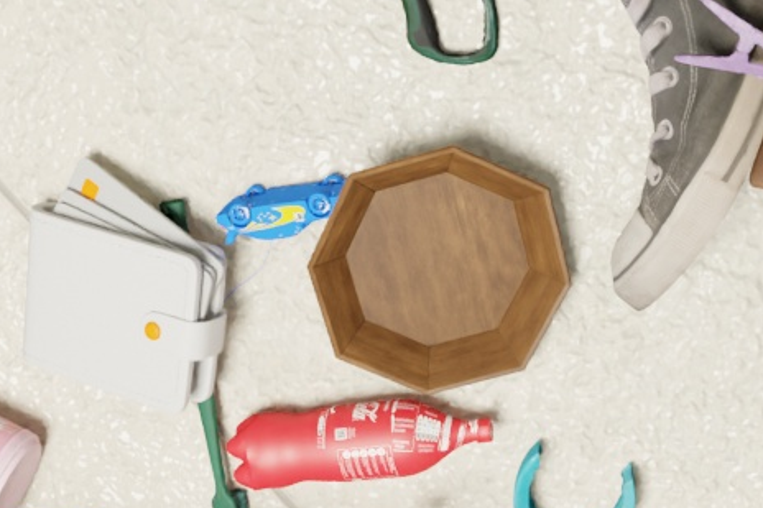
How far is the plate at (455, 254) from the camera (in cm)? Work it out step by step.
Edges: (308, 269), (568, 269)
Real size ~ 13.0 cm
Size in the image = 568 - 308 = 260 px
Focal length ~ 1510 px
Distance from the camera = focal length * real size / size in the image = 1510 * 13.0 / 260 = 75.5 cm
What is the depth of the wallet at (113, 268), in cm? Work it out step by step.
Edges: (94, 159), (94, 389)
Real size ~ 12.1 cm
Size in the image = 389 - 159 = 230 px
Distance from the camera = focal length * real size / size in the image = 1510 * 12.1 / 230 = 79.4 cm
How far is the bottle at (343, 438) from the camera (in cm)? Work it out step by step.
Edges: (228, 453), (494, 428)
Real size ~ 14.2 cm
Size in the image = sqrt((494 - 228)**2 + (453 - 428)**2) = 267 px
Distance from the camera = focal length * real size / size in the image = 1510 * 14.2 / 267 = 80.3 cm
